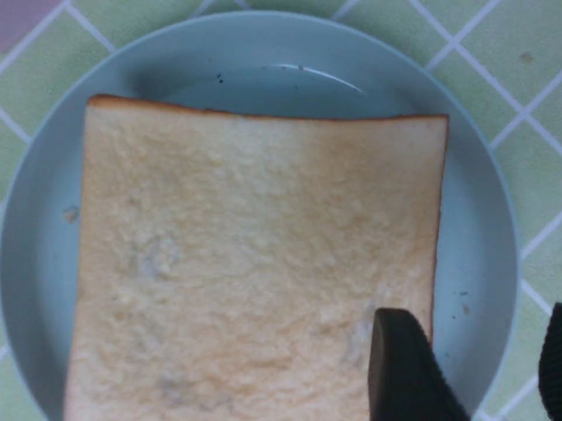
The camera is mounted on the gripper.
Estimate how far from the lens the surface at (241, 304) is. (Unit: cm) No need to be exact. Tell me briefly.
17 centimeters from the camera.
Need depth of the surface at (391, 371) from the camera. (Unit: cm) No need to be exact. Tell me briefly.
9 centimeters, roughly.
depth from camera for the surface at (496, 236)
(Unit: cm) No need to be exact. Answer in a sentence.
That's 20 centimeters.
